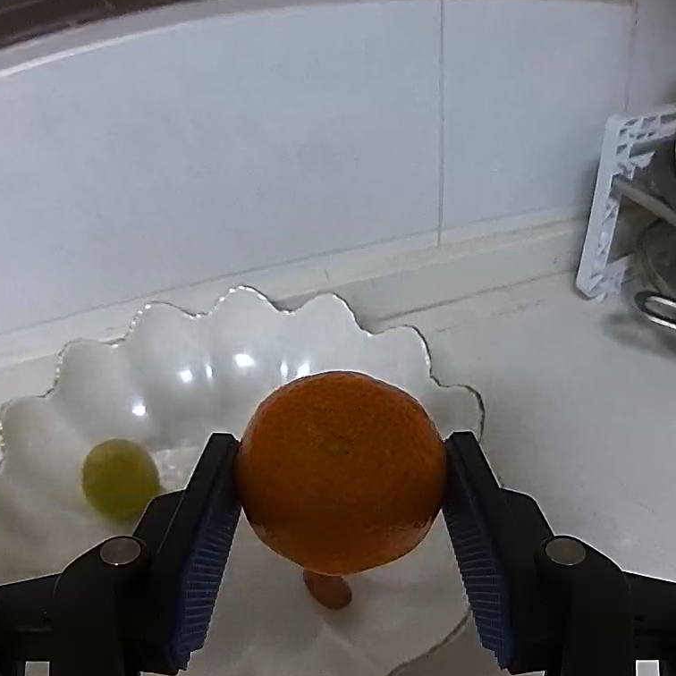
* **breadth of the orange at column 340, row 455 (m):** 0.042
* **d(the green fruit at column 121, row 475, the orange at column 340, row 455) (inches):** 9.1
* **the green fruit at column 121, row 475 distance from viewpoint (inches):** 11.1
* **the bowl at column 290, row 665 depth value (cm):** 22.2
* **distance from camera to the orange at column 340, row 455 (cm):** 10.1
